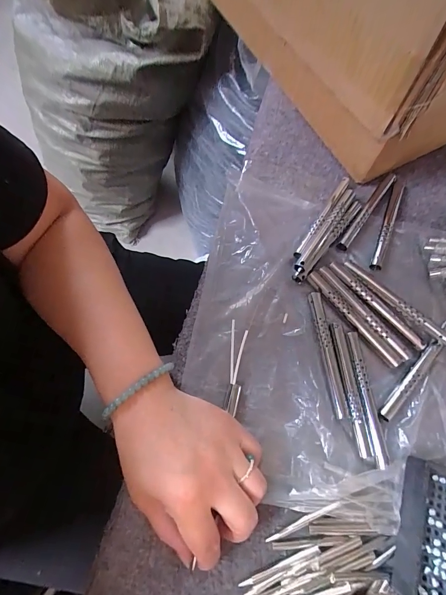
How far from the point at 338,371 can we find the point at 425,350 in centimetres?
8.1

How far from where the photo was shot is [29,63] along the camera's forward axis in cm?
64.6

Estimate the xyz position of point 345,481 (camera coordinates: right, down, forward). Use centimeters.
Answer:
(9.4, 14.0, 24.7)

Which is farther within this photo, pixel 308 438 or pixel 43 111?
pixel 43 111

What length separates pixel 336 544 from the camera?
0.236 metres

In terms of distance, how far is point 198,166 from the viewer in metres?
0.787

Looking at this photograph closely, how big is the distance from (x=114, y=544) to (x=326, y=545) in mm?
154

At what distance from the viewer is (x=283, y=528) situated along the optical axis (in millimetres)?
243

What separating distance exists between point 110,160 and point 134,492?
75.1 cm

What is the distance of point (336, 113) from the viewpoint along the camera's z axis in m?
0.339

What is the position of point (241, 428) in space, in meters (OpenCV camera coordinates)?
(0.014, 0.100, 0.246)

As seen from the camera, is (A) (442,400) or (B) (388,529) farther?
(A) (442,400)

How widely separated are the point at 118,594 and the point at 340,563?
158mm

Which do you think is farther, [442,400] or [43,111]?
[43,111]

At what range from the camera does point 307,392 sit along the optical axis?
0.908ft

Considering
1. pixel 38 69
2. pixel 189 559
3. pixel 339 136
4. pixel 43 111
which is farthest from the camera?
pixel 43 111

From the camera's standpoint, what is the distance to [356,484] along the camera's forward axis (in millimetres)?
247

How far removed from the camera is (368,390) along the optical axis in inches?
10.78

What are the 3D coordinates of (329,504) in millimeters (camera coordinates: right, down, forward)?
(80, 155, 243)

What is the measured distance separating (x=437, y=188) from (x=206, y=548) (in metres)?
0.403

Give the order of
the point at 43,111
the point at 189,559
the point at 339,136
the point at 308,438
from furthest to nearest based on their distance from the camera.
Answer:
the point at 43,111 → the point at 339,136 → the point at 308,438 → the point at 189,559

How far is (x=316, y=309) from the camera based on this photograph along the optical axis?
0.985 ft

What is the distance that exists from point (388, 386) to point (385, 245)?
0.454 ft
